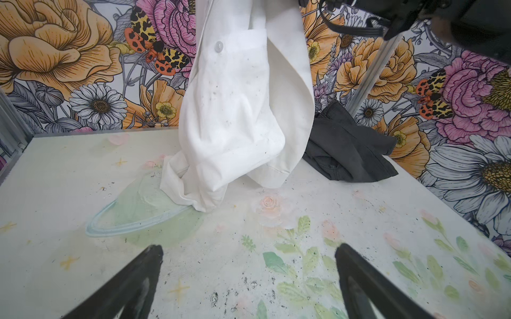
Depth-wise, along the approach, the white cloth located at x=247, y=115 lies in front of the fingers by 20.4 cm.
